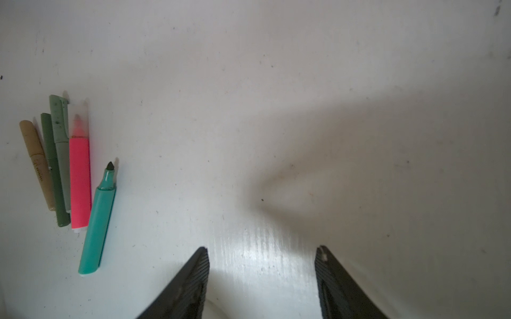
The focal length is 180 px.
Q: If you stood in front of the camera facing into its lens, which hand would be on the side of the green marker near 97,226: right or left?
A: right
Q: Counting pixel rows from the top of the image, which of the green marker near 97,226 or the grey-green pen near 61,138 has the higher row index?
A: the green marker
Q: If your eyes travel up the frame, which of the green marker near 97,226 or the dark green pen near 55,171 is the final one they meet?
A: the dark green pen
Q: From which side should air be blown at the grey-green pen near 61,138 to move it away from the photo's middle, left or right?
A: right
